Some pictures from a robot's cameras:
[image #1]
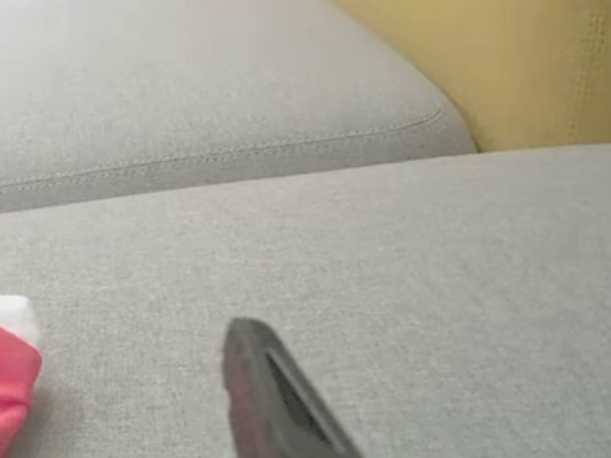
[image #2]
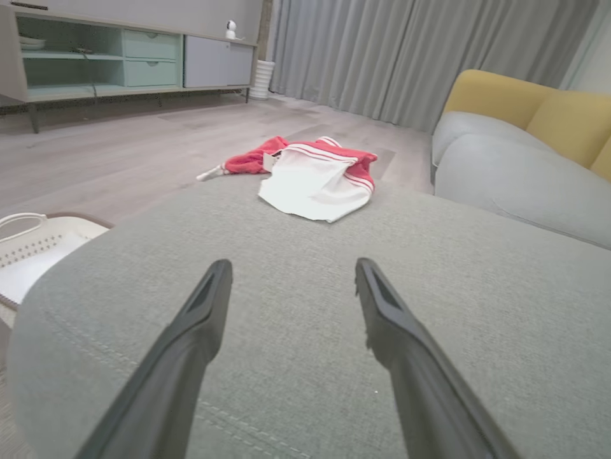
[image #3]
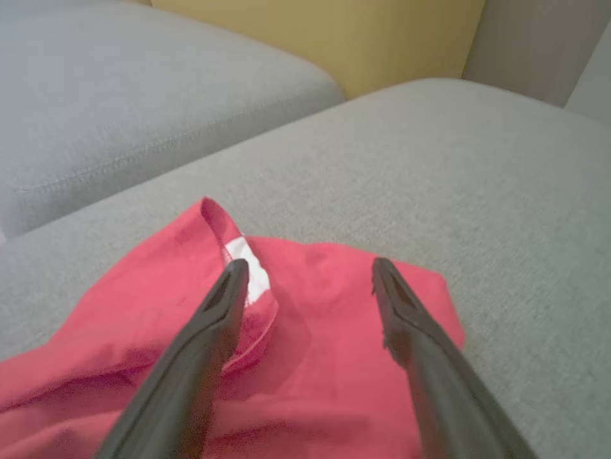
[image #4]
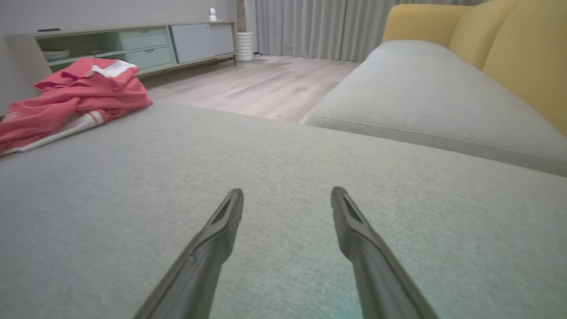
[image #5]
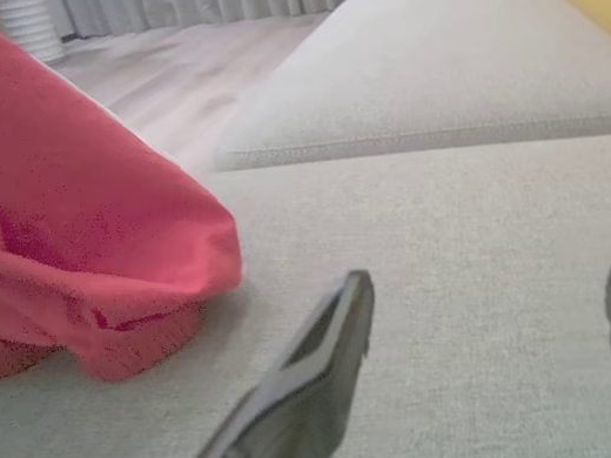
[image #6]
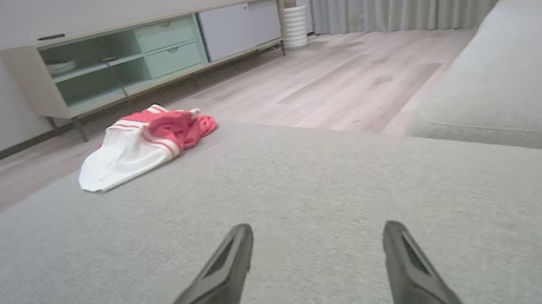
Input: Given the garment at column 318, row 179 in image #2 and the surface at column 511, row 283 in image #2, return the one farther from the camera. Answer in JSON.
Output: {"value": "garment at column 318, row 179 in image #2"}
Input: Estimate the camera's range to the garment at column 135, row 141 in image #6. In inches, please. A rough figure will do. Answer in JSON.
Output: {"value_in": 19}
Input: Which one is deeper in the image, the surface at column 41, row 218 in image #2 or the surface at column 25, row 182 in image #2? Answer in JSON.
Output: {"value": "surface at column 25, row 182 in image #2"}
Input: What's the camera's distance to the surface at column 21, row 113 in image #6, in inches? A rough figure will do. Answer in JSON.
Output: {"value_in": 79}
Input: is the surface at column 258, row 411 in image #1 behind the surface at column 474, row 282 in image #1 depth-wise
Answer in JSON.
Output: {"value": false}
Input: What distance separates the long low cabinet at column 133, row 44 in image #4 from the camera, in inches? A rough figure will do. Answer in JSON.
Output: {"value_in": 67}
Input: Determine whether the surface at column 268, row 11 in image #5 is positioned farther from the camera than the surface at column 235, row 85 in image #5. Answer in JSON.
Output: {"value": true}
